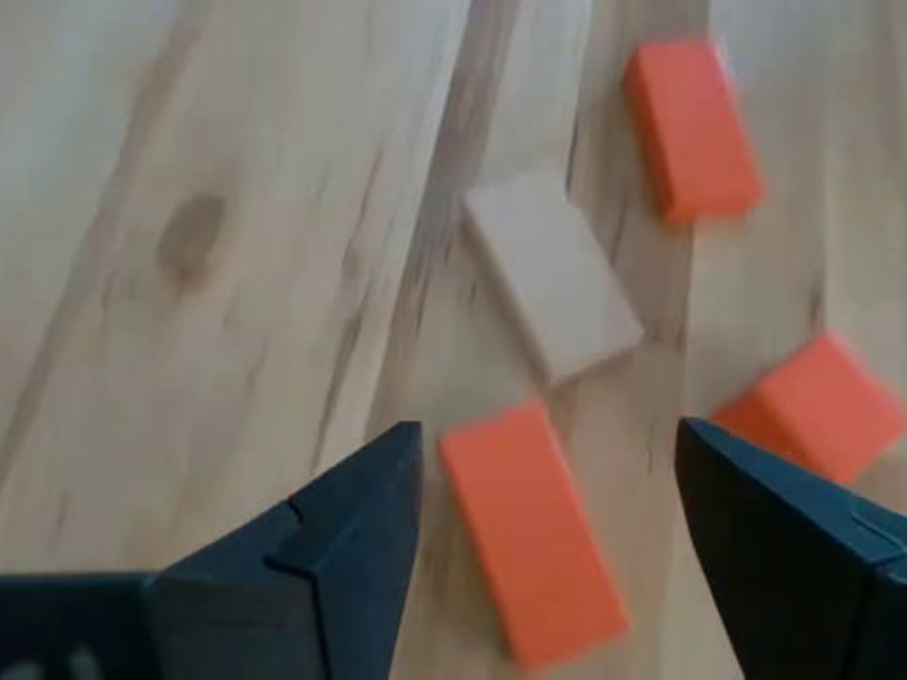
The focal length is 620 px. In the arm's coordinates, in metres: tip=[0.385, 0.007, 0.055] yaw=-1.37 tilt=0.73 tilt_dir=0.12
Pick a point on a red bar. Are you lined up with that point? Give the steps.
Red bar: pixel (530, 534)
Going straight down, the gripper lands at: (526, 483)
Offset right in the image ≈ 0.002 m
Offset up in the image ≈ -0.013 m
Image right, in the arm's axes = (cos(yaw), sin(yaw)) = (cos(-1.37), sin(-1.37)) = (0.199, -0.980)
Image up, in the arm's axes = (-sin(yaw), cos(yaw)) = (0.980, 0.199)
Move = offset right × image right + offset up × image up = 0.002 × (0.199, -0.980) + (-0.013) × (0.980, 0.199) = (-0.012, -0.005) m
New position = tip + move = (0.385, 0.007) + (-0.012, -0.005) = (0.373, 0.002) m
Length of the move = √((-0.012)² + (-0.005)²) = 0.013 m
Lined up (within 0.02 m)? 0.013 < 0.02, so yes
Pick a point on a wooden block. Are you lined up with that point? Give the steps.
Wooden block: pixel (553, 280)
Going straight down, the gripper lands at: (526, 483)
Offset right in the image ≈ 0.009 m
Offset up in the image ≈ 0.057 m
Image right, in the arm's axes = (cos(yaw), sin(yaw)) = (cos(-1.37), sin(-1.37)) = (0.199, -0.980)
Image up, in the arm's axes = (-sin(yaw), cos(yaw)) = (0.980, 0.199)
Move = offset right × image right + offset up × image up = 0.009 × (0.199, -0.980) + 0.057 × (0.980, 0.199) = (0.058, 0.003) m
New position = tip + move = (0.385, 0.007) + (0.058, 0.003) = (0.443, 0.010) m
Length of the move = √(0.058² + 0.003²) = 0.058 m
Lined up (within 0.02 m)? 0.058 ≥ 0.02, so no
